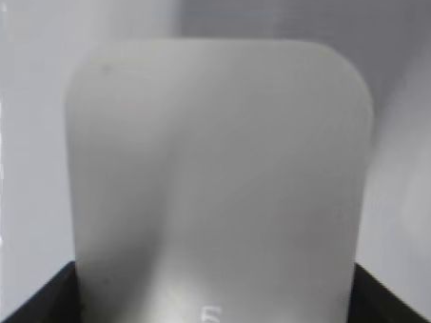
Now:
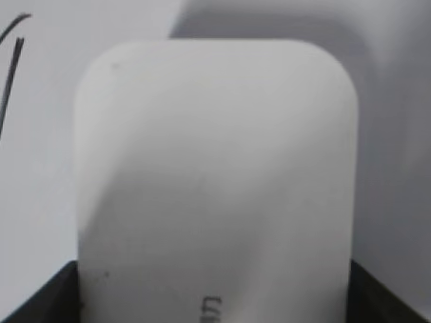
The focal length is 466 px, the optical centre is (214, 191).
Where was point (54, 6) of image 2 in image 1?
out of view
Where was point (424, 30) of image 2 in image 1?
out of view
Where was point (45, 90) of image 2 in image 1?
out of view
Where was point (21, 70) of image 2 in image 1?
out of view
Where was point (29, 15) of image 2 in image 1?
out of view
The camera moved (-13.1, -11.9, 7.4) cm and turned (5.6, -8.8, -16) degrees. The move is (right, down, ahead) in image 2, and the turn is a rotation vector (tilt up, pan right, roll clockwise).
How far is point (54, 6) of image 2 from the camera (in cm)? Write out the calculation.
Match in image 1: out of view, so can't triangulate
Depth by eye ≈ 14.8 cm
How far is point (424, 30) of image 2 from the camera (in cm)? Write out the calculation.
Match in image 1: out of view, so can't triangulate
Depth by eye ≈ 10.9 cm
